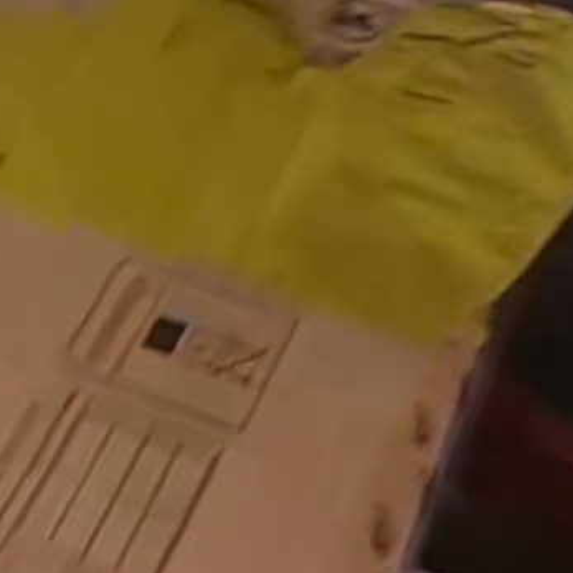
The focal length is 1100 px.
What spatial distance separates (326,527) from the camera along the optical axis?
45.4 centimetres

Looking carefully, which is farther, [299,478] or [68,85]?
[68,85]

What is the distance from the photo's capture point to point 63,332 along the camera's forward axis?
1.693 ft

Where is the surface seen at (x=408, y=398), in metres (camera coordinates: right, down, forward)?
(0.053, 0.049, 0.482)

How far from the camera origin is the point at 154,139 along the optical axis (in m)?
0.622

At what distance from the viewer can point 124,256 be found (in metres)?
0.546

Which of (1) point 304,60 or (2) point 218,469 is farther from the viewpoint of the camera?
(1) point 304,60

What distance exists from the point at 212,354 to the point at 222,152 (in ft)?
0.538

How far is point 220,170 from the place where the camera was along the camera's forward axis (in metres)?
0.627

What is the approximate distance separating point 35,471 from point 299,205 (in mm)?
222

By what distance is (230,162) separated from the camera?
628mm

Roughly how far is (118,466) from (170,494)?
0.090 feet

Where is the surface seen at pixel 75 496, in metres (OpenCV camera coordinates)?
(-0.088, 0.087, 0.458)

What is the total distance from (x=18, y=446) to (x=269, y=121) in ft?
0.797

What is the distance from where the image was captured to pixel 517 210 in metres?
0.569

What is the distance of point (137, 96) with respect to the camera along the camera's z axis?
61.7cm

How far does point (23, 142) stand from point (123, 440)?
21.8cm

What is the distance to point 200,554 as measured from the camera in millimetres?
442

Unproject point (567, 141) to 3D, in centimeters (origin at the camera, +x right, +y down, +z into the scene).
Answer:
(14.9, -7.8, 59.3)

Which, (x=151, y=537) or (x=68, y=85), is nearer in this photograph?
(x=151, y=537)

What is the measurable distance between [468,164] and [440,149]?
1.8 cm
